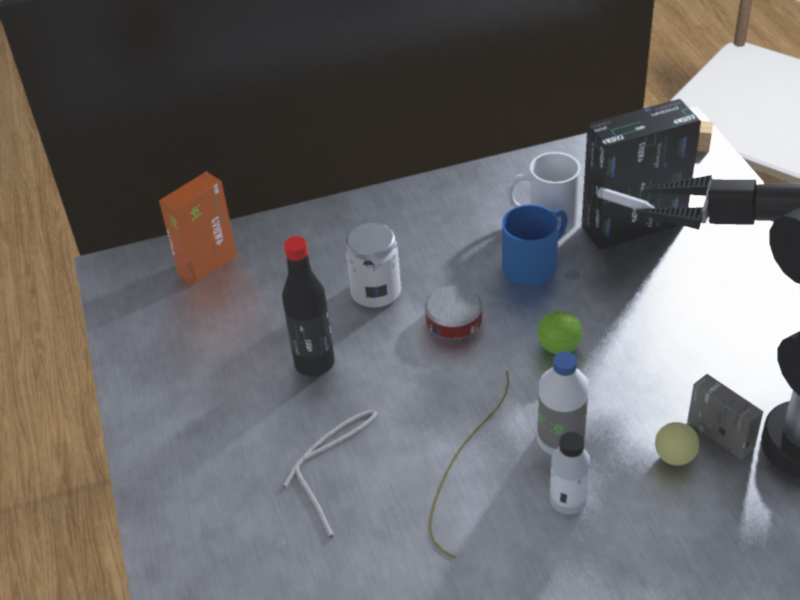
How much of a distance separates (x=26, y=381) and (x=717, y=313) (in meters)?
1.80

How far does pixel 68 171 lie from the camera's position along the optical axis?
2.08 metres

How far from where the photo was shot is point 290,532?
5.004 feet

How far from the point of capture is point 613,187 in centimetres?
178.9

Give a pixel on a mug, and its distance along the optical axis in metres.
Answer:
(550, 191), 1.843 metres

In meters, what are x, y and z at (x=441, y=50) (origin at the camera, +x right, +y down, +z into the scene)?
(0.075, -0.451, 2.143)

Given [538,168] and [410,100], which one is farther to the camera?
[410,100]

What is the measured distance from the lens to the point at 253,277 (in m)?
1.87

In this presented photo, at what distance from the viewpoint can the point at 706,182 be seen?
1.69 m

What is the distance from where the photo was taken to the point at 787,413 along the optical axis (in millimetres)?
1529

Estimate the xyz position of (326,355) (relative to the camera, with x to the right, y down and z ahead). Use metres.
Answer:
(-0.105, 0.080, 1.699)

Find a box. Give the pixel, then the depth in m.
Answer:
[636,165], 1.776 m

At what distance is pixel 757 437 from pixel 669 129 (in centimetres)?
47.8

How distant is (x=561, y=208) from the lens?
1.87 m

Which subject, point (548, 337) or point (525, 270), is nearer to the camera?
point (548, 337)

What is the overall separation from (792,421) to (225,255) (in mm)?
895

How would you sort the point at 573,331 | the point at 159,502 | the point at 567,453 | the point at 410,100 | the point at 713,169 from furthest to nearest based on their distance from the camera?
the point at 410,100
the point at 713,169
the point at 573,331
the point at 159,502
the point at 567,453

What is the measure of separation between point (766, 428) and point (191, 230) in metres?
0.88

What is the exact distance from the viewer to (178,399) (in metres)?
1.70
